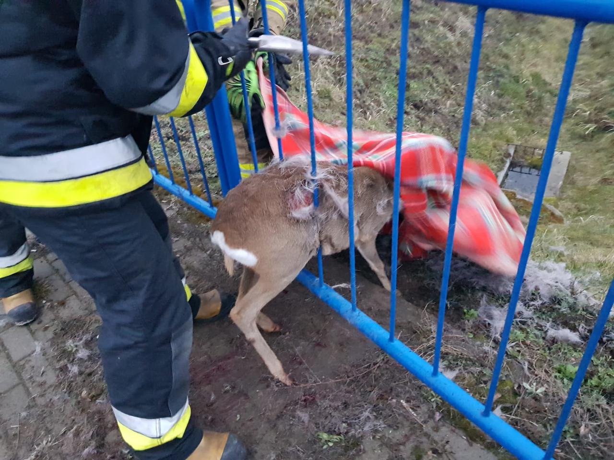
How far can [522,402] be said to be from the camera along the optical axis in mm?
2193

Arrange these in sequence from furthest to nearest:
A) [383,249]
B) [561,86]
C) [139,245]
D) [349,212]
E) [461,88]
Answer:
[461,88]
[383,249]
[349,212]
[139,245]
[561,86]

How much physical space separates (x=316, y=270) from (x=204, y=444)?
4.73 feet

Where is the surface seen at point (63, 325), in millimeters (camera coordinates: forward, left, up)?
(2883, 1609, -633)

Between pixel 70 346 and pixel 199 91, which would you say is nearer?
pixel 199 91

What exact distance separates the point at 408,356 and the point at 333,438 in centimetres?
56

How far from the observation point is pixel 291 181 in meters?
2.30

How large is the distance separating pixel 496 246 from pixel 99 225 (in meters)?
2.05

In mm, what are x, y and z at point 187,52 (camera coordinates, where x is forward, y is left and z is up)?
(1470, 402, 597)

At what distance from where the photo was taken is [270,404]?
235 cm

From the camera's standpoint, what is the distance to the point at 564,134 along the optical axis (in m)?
6.71

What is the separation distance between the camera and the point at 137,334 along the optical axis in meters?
1.77

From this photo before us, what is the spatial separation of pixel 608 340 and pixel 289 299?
6.16ft

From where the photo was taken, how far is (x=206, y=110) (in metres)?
2.65

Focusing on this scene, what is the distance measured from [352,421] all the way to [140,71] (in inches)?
73.0

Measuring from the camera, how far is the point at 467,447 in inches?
80.5

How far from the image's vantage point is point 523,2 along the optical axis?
1162 mm

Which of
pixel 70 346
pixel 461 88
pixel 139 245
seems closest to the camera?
pixel 139 245

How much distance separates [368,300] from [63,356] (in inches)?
76.7

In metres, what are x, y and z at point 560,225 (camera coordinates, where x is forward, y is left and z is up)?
(4.51, -2.62, 0.05)

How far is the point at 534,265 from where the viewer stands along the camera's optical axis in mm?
2969

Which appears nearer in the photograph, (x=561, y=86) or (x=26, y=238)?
(x=561, y=86)
